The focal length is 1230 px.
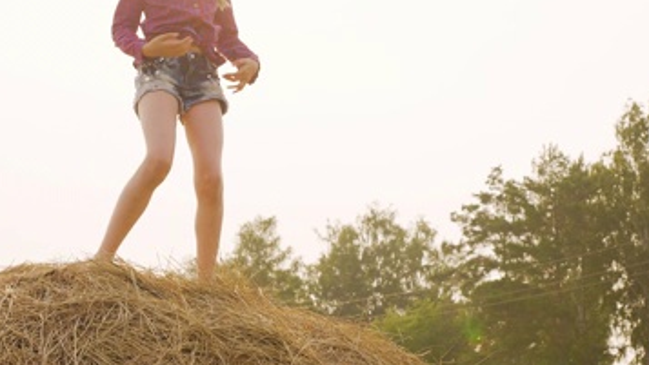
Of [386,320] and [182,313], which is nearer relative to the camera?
[182,313]

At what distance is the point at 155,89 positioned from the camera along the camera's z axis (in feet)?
16.5

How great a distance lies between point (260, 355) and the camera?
382 cm

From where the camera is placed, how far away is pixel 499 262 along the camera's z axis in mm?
46929

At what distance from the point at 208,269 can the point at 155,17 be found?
1.20 metres

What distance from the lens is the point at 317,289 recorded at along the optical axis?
211ft

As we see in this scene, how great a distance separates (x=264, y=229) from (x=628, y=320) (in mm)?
20115

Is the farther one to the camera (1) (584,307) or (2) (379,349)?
(1) (584,307)

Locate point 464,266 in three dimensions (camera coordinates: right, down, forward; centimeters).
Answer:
(536, 320, 4722)

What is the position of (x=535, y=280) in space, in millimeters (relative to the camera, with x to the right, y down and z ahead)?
(7917, 3684, 46264)

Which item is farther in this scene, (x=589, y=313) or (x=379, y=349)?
(x=589, y=313)

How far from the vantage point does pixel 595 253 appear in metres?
46.7

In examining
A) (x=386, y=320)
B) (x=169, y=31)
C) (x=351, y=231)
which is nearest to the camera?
(x=169, y=31)

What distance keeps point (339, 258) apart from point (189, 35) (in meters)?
60.6

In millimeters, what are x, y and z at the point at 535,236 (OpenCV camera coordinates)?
(8114, 2098, 47356)

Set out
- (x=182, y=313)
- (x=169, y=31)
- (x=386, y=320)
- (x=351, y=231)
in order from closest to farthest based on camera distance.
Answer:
(x=182, y=313) → (x=169, y=31) → (x=386, y=320) → (x=351, y=231)

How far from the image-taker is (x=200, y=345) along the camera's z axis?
3757mm

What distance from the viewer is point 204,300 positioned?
4.10 meters

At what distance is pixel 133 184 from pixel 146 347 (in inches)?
50.7

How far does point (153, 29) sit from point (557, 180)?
4390 cm

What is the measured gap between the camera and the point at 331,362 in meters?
4.06

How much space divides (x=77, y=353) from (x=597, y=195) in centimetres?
4529

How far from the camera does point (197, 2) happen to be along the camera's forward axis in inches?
211
